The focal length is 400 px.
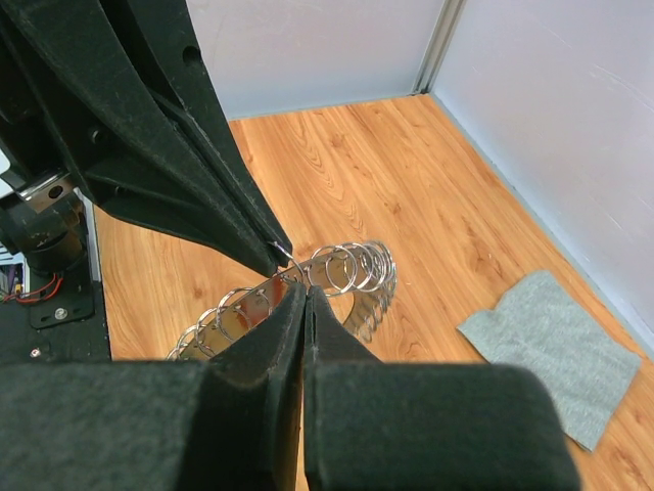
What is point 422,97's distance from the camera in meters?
0.90

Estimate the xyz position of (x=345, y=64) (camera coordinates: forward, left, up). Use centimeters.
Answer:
(83.1, -4.6, 37.3)

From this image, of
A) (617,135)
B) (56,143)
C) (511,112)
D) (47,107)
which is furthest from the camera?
(511,112)

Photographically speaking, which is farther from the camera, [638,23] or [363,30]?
[363,30]

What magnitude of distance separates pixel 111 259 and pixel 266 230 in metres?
0.49

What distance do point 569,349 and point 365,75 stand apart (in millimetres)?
658

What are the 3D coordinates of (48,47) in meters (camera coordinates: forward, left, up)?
(0.096, 0.067, 0.048)

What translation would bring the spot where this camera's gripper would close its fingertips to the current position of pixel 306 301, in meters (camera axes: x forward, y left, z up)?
(-0.022, -0.001, 0.001)

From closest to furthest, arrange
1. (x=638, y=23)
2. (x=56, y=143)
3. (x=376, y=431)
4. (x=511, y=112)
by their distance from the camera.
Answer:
(x=376, y=431) < (x=56, y=143) < (x=638, y=23) < (x=511, y=112)

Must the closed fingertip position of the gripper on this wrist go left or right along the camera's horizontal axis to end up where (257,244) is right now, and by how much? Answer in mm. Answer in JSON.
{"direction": "left", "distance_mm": 19}

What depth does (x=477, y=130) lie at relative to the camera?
2.742 feet

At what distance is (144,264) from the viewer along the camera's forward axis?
0.55 metres

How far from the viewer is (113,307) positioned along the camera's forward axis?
0.51m

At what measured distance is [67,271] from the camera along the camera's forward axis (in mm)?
518

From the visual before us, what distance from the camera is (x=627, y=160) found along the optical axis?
1.892ft

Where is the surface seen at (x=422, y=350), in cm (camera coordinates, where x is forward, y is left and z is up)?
(53.9, -13.4, -14.6)

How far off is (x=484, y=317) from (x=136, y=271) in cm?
49.6

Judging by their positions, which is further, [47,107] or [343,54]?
[343,54]

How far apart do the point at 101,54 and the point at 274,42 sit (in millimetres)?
707

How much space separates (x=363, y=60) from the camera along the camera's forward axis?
2.757 ft

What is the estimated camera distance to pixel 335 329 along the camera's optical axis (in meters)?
0.10

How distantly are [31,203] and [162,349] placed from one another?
0.38 metres

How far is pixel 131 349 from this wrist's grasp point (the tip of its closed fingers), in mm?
422

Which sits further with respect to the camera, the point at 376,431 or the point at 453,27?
the point at 453,27

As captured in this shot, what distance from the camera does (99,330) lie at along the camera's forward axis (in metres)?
0.49

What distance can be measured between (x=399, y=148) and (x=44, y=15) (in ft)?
2.40

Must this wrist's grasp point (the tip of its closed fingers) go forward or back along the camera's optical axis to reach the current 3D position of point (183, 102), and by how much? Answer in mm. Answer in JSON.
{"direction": "back", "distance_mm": 22}
